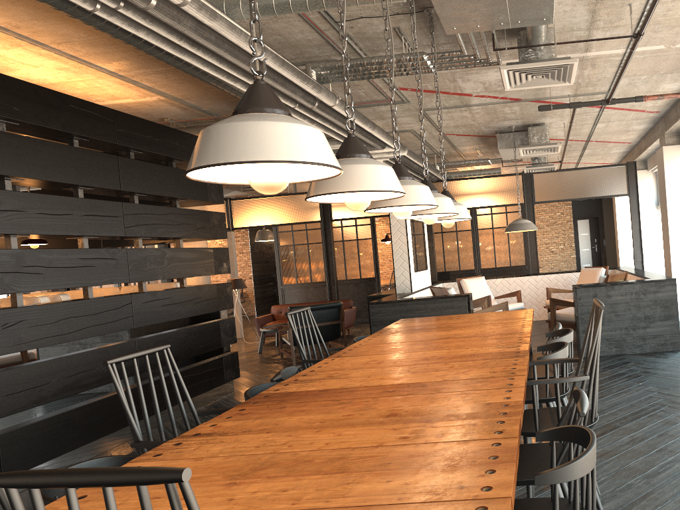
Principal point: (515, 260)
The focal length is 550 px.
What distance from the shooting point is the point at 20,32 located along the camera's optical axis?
384cm

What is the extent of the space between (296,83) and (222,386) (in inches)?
138

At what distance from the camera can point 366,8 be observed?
3913mm

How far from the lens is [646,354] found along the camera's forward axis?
6.23 meters

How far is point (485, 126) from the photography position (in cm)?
798

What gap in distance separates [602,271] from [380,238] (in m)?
8.46

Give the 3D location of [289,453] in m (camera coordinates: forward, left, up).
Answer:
(1.58, 0.64, -0.55)

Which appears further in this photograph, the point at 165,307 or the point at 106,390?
the point at 165,307

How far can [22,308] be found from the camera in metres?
3.65

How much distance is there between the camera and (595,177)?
1044 cm

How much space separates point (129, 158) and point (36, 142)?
87cm

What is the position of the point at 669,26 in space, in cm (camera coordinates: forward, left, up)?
(472, -131, 200)

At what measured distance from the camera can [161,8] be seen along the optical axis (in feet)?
9.48

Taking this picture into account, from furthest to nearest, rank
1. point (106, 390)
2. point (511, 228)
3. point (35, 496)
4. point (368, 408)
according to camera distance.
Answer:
point (511, 228) → point (106, 390) → point (368, 408) → point (35, 496)

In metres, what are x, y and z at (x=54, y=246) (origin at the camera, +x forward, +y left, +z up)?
(5.91, 4.93, 0.15)

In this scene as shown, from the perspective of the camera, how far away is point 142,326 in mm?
4725

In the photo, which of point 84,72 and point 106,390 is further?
point 84,72

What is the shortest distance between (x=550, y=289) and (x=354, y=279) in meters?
4.91

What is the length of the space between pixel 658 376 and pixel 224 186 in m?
10.2

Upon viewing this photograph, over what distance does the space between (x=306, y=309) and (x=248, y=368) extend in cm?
427

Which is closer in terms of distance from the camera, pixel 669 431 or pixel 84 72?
pixel 669 431

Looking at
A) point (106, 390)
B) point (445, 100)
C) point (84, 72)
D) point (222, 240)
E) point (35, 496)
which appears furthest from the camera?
point (222, 240)

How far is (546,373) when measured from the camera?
3.09 metres
